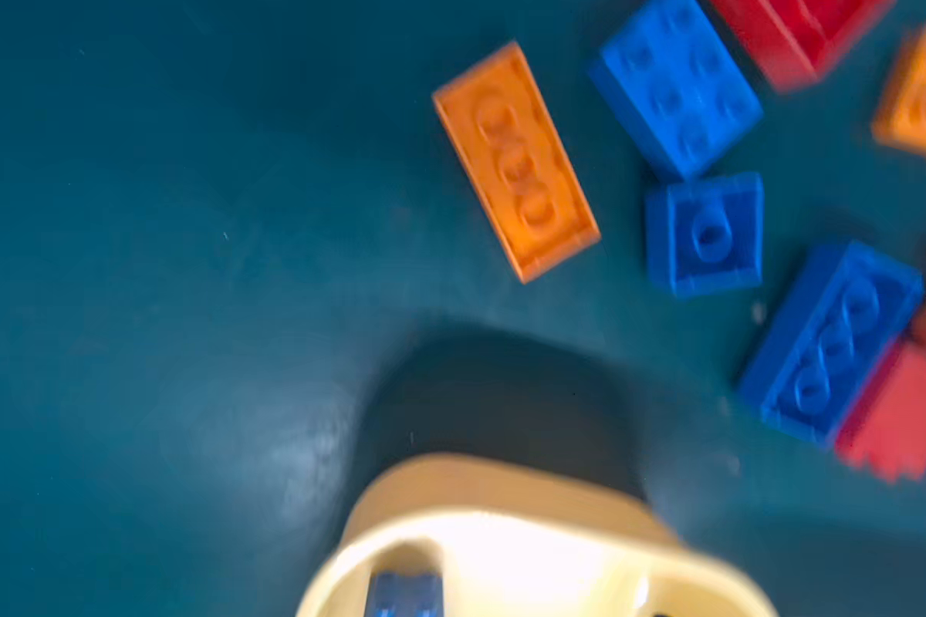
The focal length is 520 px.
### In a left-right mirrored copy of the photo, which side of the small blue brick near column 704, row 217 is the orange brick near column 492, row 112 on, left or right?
Right

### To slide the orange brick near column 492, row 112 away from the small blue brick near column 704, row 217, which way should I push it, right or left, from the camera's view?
Left

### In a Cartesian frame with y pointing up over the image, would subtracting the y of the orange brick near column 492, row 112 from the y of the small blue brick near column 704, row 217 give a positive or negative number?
Negative

